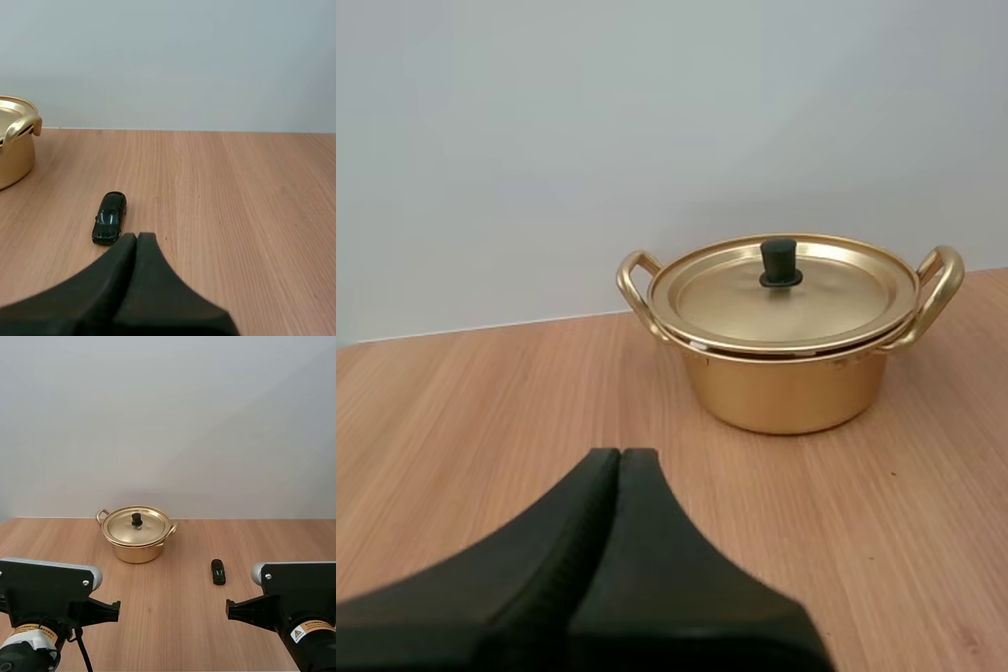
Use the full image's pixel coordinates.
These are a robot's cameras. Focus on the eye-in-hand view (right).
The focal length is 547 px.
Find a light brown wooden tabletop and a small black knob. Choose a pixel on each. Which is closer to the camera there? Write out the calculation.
Light brown wooden tabletop: pixel (434, 420), depth ≈ 38.7 cm
Small black knob: pixel (780, 263), depth ≈ 33.1 cm
Comparison: 33.1 < 38.7
Closer: small black knob
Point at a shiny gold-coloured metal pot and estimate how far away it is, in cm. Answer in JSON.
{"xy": [784, 391], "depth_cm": 30.2}
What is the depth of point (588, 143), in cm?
42.8
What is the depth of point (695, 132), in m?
0.426
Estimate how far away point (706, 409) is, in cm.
36.2
